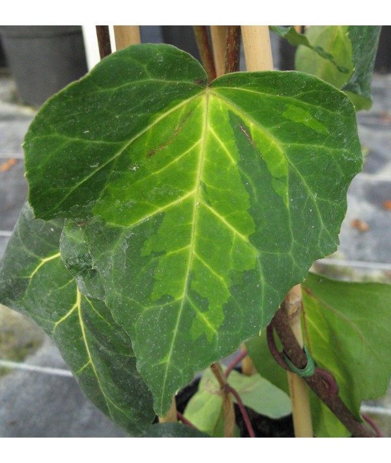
the depth at the bamboo cane at (294,296)? (Unit: inches)
=> Close to 12.4 inches.
Is point (230,225) farther from the camera than the plant support stake at (294,378), or is it the other way around?
=> The plant support stake at (294,378) is further away.
does the camera sit more than 5 inches from the green plant tie at (304,370)
=> yes
Between point (317,215) and point (17,281), which is at greater depth?
=> Point (17,281) is farther.
